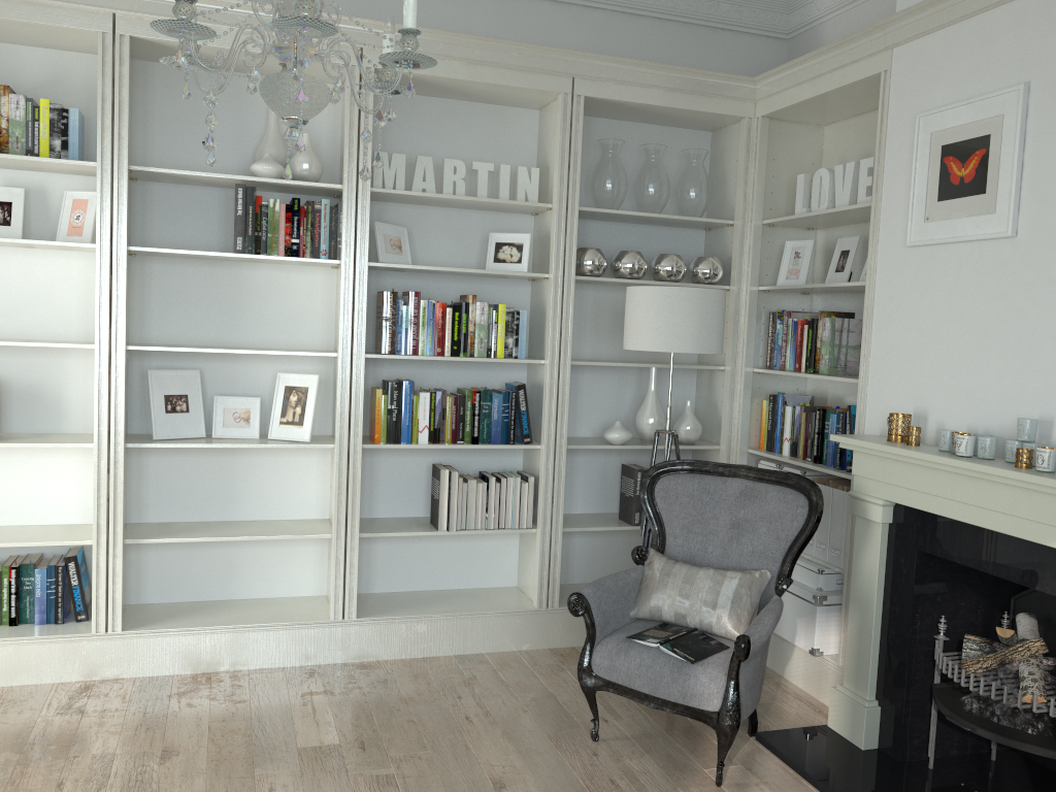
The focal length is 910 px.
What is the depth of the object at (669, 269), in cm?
459.2
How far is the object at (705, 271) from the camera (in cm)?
466.0
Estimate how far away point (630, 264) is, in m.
4.455
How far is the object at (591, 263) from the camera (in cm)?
445.7
